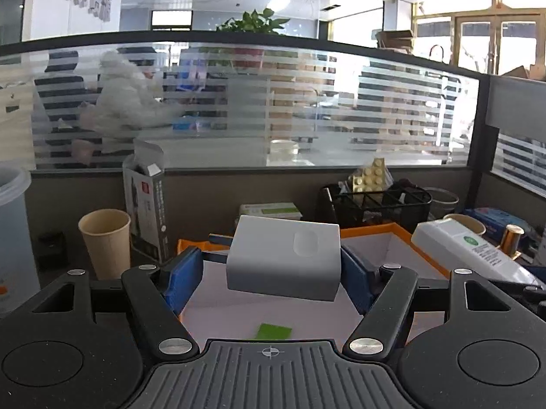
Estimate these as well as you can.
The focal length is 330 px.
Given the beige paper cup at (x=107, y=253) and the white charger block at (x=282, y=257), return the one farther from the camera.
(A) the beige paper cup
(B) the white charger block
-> (A)
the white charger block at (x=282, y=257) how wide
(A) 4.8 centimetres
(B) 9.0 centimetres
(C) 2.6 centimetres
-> (A)
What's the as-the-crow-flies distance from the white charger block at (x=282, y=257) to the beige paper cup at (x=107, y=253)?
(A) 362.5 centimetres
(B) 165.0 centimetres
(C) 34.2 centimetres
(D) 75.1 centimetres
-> (C)
